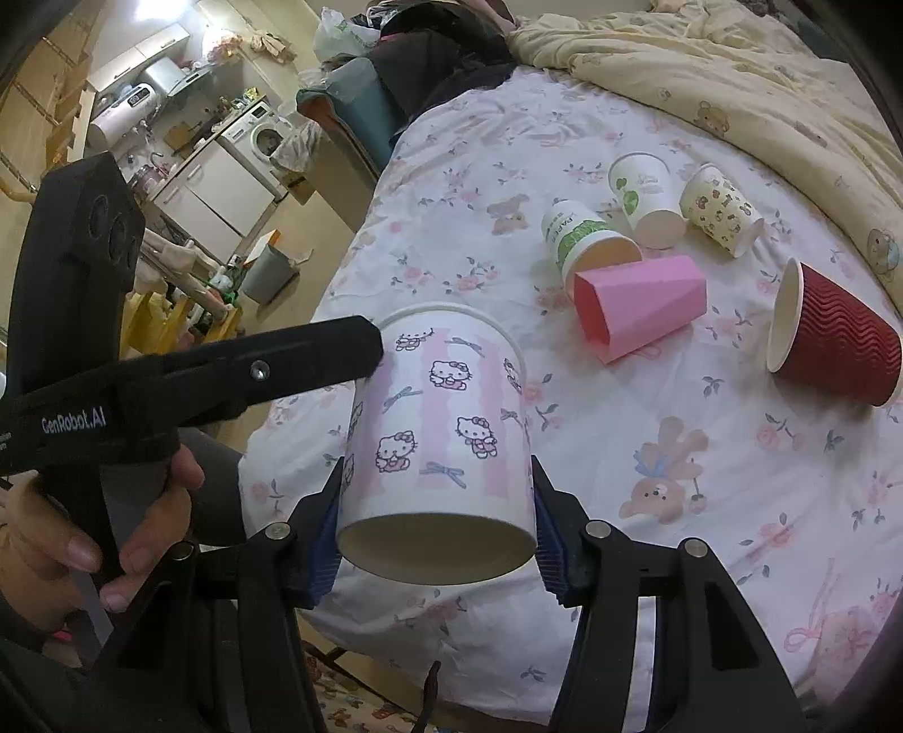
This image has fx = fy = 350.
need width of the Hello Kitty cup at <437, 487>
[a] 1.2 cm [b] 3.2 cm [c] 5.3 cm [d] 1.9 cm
c
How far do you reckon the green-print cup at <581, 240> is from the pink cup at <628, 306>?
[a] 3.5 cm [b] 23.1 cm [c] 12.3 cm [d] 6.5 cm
d
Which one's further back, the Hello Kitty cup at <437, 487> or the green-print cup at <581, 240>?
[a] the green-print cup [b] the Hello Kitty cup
a
